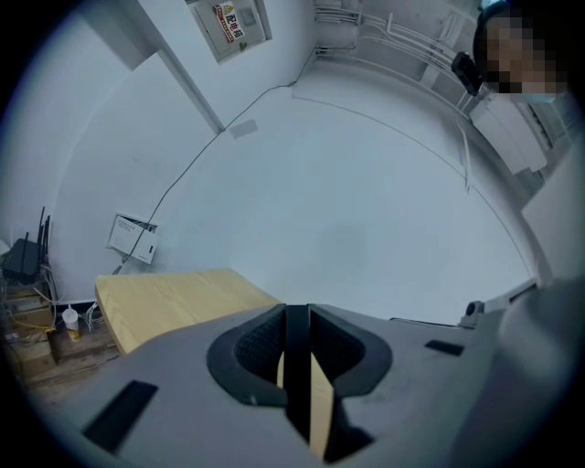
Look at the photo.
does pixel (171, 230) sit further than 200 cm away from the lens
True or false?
False
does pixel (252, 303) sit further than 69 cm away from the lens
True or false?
False
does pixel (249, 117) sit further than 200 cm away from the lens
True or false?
False
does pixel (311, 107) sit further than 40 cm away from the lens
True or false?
True
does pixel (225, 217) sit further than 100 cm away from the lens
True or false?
False
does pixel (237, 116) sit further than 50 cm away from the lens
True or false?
True
